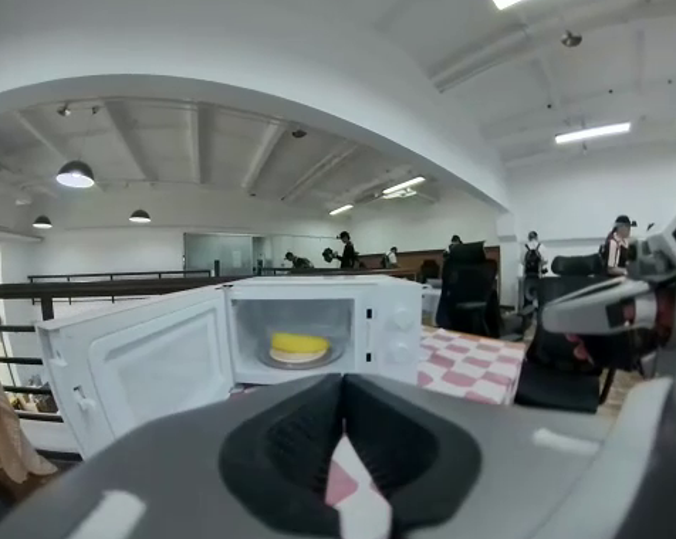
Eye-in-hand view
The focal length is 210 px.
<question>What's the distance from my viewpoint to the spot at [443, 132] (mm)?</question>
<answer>Close to 2310 millimeters.</answer>
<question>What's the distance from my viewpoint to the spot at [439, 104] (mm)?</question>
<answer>Its depth is about 2330 millimeters.</answer>
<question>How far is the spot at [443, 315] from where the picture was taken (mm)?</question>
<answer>It's 1613 millimeters away.</answer>
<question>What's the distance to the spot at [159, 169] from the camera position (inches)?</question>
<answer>Approximately 142.6 inches.</answer>
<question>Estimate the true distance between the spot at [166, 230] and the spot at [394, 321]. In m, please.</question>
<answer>It comes to 5.637 meters.</answer>
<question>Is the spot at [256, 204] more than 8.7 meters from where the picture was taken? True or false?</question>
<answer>False</answer>
